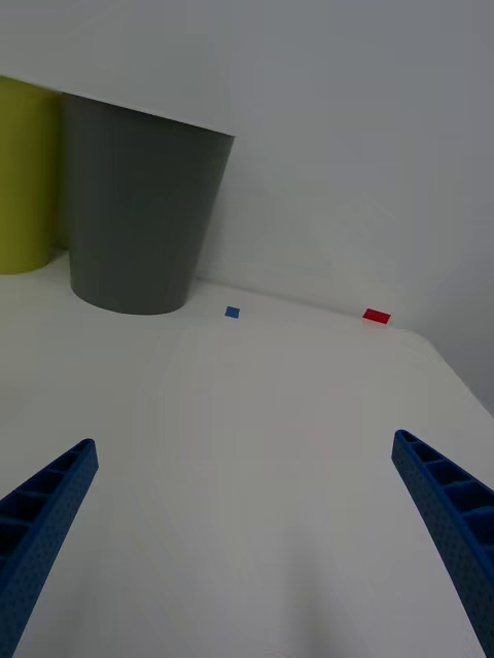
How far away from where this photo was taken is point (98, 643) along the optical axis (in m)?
0.186

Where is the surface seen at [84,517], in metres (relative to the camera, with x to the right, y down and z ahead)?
(-0.095, 0.112, 0.241)

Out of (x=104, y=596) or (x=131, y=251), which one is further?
(x=131, y=251)

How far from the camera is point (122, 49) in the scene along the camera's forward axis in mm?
537

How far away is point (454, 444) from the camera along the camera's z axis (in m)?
0.411

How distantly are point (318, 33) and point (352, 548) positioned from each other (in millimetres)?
592

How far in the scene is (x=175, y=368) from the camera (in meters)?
0.416

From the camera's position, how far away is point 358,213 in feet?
2.059

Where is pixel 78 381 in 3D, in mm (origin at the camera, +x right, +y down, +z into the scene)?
(-146, 44, 358)

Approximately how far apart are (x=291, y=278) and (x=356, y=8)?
1.216 feet

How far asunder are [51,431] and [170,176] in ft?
0.910

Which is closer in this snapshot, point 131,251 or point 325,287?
point 131,251

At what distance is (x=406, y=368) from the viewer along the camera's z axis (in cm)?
55.7

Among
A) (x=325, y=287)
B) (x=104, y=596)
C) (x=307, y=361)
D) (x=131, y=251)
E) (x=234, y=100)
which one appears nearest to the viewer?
(x=104, y=596)

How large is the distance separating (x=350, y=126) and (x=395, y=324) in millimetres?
335

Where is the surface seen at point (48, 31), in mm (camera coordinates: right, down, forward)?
(-257, -400, 530)

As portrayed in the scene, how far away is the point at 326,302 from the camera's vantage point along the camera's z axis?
70.1cm

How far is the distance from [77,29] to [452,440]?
682mm

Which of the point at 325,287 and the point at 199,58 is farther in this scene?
the point at 325,287

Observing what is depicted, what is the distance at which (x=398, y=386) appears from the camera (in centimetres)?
50.1

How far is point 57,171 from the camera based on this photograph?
51.7cm

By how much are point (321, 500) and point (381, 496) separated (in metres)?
0.054

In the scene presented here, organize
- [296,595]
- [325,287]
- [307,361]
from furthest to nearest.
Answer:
[325,287] > [307,361] > [296,595]
